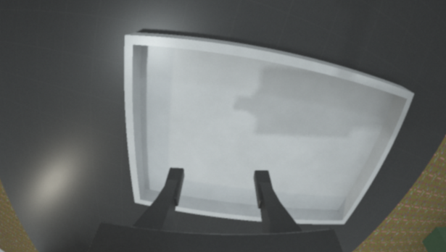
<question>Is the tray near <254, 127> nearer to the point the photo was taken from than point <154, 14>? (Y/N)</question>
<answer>N</answer>
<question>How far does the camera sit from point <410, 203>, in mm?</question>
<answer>That's 1272 millimeters.</answer>
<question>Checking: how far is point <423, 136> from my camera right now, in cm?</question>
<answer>23 centimeters or so.</answer>
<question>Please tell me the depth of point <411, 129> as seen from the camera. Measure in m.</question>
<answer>Close to 0.22 meters.</answer>
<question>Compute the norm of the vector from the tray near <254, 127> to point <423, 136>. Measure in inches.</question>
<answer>Roughly 10 inches in a straight line.</answer>
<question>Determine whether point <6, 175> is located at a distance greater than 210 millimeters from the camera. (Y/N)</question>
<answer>Y</answer>
